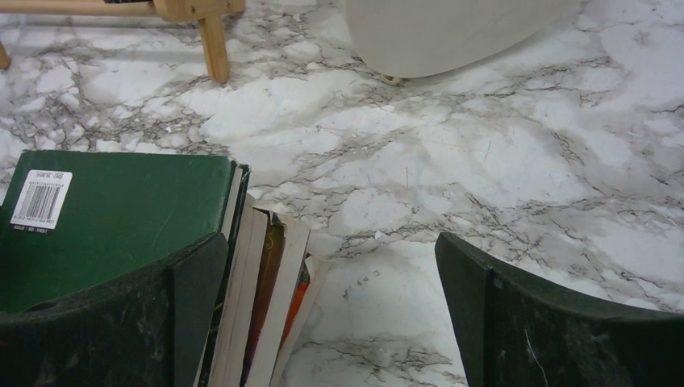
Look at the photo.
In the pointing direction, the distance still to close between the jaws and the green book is 2.6 centimetres.
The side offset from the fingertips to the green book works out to 11.5 centimetres left.
